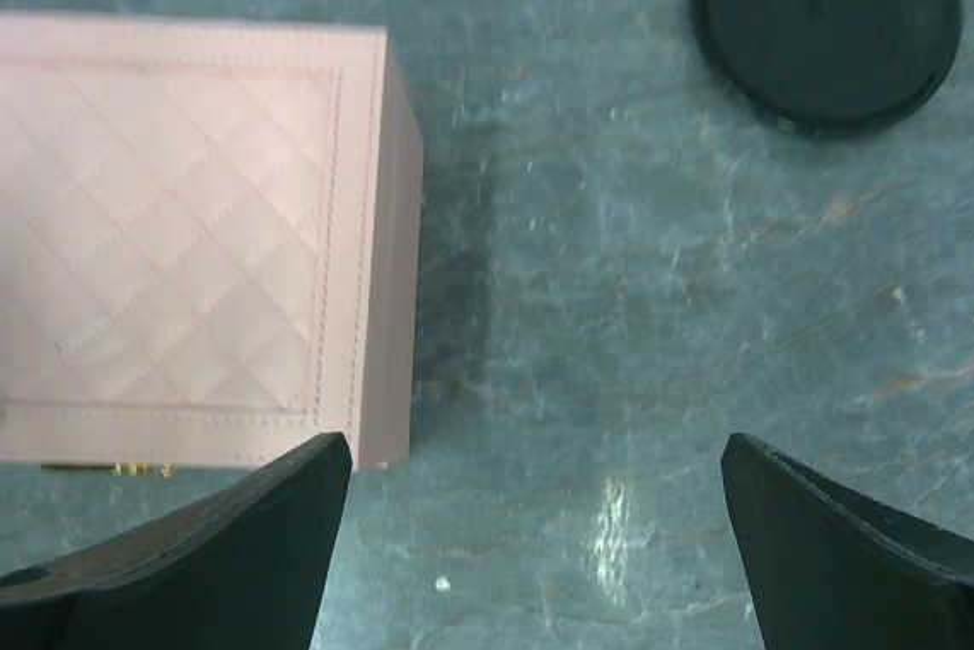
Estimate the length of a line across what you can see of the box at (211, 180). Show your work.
True size ≈ 17.1 cm
Edge pixels: (211, 24), (211, 466)
Apparent size = 466 - 24 = 442 px
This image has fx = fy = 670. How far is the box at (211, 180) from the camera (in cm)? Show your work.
Depth = focal length · true size / apparent size = 670 · 17.1 / 442 = 25.9 cm
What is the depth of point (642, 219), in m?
0.364
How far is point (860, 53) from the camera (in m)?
0.368
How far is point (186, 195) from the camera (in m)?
0.252
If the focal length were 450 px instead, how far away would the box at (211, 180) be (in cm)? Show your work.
Depth = focal length · true size / apparent size = 450 · 17.1 / 442 = 17.4 cm
